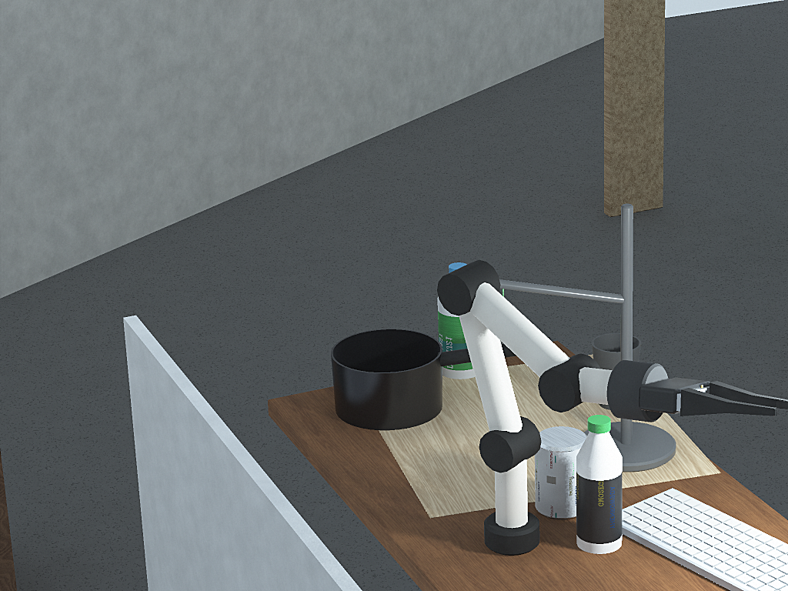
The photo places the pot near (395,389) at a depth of 3.17m.
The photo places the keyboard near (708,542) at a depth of 2.81m.
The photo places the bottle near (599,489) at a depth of 2.79m.
